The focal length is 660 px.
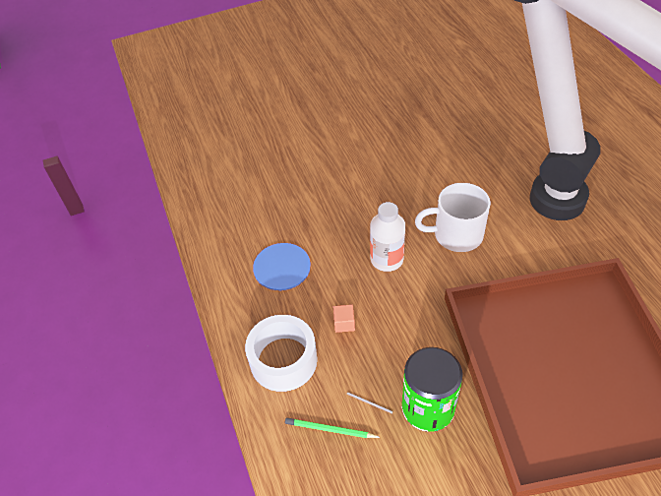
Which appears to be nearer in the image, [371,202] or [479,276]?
[479,276]

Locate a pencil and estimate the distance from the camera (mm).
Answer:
[329, 428], 910 mm

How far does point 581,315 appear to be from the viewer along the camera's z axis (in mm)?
1006

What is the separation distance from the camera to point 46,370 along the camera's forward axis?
189.4cm

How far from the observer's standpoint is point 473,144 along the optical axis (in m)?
1.252

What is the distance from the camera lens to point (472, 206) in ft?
3.649

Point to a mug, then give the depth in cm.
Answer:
(459, 207), 112.6 cm

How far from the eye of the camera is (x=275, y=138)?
129.2 centimetres

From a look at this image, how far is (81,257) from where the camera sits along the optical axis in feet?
7.044

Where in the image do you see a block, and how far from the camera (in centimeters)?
[343, 318], 99.3 centimeters

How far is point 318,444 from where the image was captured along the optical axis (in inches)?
35.64

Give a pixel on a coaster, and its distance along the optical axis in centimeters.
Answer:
(281, 267), 109.1 centimeters

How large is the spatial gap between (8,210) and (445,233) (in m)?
1.791

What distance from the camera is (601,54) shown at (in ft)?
4.588

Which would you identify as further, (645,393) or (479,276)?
(479,276)

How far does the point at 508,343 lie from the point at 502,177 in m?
0.347

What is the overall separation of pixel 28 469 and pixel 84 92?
5.138ft

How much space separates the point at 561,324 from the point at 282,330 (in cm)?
42.0

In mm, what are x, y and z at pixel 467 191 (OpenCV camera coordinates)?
(227, -94, 1092)

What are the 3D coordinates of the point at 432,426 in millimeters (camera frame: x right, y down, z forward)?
(137, 240, 890)

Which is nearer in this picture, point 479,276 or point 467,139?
point 479,276
